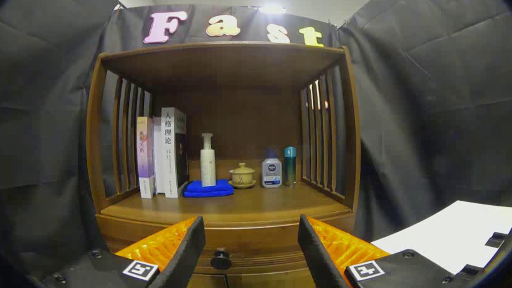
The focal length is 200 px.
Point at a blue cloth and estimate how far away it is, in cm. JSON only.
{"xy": [194, 190], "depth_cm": 50.9}
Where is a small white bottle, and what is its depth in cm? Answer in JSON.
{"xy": [205, 154], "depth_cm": 57.5}
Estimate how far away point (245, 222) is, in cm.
34.7
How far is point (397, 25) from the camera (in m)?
0.799
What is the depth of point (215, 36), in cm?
133.0
